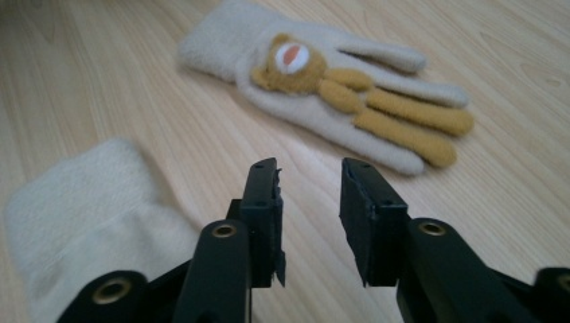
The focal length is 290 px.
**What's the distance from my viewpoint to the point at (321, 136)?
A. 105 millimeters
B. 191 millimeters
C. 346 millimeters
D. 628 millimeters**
B.

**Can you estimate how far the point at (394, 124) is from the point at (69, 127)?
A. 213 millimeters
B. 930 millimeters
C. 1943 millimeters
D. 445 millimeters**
A.

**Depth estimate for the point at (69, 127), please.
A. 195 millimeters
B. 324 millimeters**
A.

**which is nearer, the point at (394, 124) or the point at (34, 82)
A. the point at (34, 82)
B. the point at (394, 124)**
B.

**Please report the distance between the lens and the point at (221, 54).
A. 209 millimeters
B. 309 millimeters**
A.

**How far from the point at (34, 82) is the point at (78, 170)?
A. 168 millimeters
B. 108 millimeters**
B.

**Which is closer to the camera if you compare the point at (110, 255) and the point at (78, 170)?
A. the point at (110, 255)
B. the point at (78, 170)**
A.

